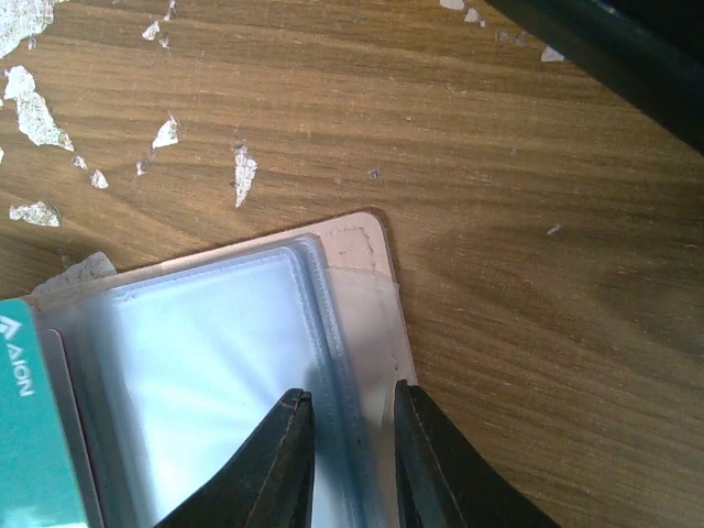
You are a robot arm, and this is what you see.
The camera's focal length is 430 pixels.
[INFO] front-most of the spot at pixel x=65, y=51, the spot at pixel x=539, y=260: The spot at pixel x=539, y=260
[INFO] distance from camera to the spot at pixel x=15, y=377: 0.097 meters
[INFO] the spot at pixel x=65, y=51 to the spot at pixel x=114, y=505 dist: 0.123 meters
